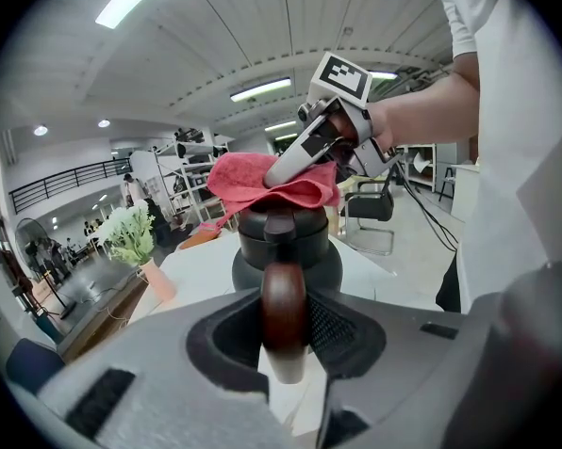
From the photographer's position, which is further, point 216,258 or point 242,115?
point 242,115

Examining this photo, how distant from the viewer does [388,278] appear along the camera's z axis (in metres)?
0.26

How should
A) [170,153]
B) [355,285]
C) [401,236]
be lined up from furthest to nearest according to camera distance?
[170,153], [401,236], [355,285]

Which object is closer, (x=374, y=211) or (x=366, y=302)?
(x=366, y=302)

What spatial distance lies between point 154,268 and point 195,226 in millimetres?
2336

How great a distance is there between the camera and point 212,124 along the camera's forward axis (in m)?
3.61

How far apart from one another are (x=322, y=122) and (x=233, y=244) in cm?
54.9

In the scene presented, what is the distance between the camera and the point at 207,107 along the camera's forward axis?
104.11 inches

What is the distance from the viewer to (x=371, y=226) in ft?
6.10

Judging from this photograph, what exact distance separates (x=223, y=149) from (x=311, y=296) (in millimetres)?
4121

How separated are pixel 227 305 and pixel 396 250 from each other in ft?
6.13

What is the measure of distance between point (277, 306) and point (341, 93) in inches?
7.80

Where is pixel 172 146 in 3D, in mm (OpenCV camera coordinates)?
(-1893, -1336, 1902)

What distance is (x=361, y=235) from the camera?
171.1 centimetres

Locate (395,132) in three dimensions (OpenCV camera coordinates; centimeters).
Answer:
(15.7, -12.4, 14.0)

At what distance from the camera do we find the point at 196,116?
9.290 ft

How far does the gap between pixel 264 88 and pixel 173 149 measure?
203.7cm

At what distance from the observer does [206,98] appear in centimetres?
207.4

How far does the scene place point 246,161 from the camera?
0.16 meters

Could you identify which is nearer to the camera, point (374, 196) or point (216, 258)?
point (216, 258)

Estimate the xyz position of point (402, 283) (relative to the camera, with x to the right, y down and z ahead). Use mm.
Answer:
(254, 128, 235)

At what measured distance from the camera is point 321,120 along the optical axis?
0.13 meters

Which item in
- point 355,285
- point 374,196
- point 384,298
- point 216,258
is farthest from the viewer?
point 374,196
